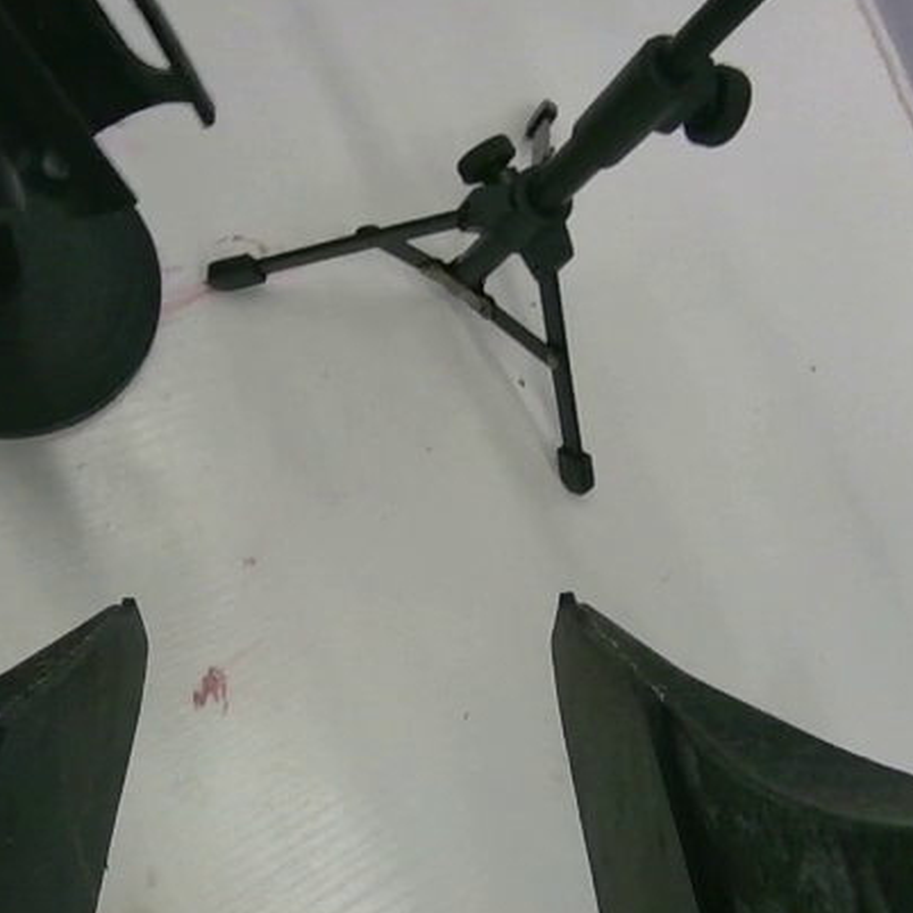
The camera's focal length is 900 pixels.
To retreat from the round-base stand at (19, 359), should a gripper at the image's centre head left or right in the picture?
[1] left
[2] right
[2] right
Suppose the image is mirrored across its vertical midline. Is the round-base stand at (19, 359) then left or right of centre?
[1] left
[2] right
[2] right
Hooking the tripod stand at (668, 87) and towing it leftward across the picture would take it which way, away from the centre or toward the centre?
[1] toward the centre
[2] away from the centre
[1] toward the centre
